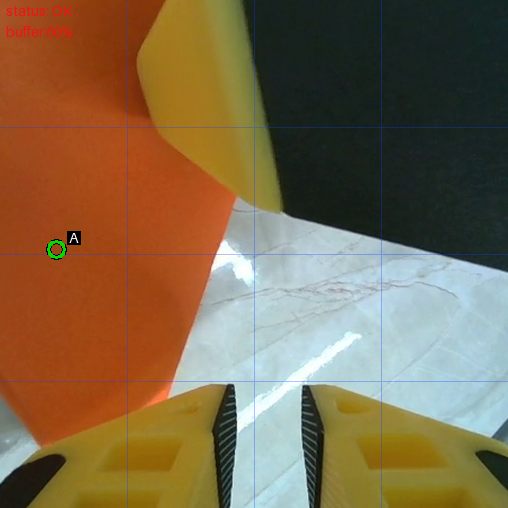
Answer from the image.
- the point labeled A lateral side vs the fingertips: left
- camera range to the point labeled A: 0.09 m
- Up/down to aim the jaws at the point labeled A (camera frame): up
